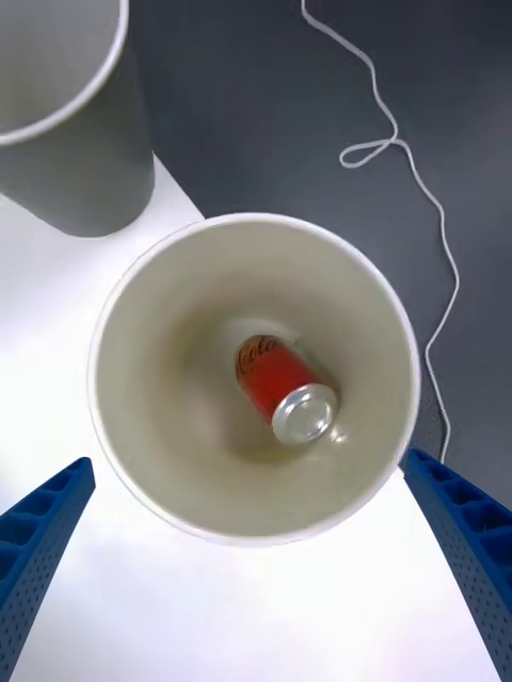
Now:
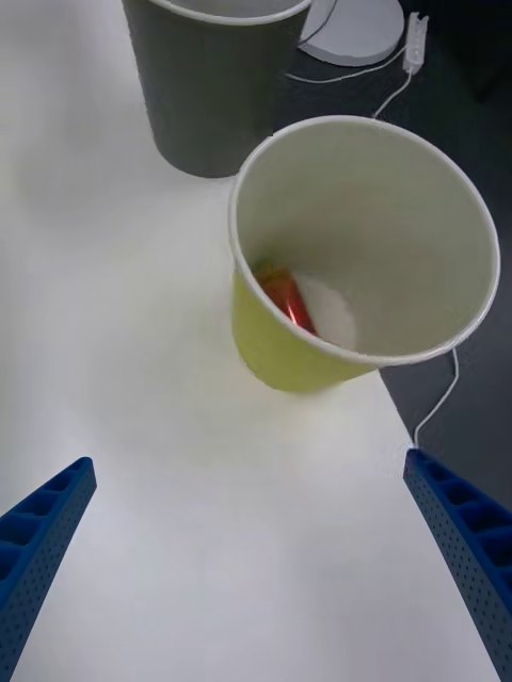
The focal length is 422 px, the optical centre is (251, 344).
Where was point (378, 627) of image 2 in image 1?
[398, 644]
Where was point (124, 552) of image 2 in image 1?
[146, 650]
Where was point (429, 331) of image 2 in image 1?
[364, 420]
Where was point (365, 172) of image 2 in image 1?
[246, 256]
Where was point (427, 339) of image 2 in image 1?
[361, 436]
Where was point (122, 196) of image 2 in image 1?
[25, 292]
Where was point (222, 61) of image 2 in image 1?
[42, 166]
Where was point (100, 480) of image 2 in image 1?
[103, 592]
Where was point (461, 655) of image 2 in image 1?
[483, 647]
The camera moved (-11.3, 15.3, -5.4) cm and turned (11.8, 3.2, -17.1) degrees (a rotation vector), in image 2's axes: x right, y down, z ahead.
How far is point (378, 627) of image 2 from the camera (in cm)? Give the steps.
Match in image 1: (398, 644)
Lens distortion: too large to triangulate
Depth ≈ 44.1 cm
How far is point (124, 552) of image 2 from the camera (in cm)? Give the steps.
Match in image 1: (146, 650)
Lens distortion: too large to triangulate
Depth ≈ 42.0 cm
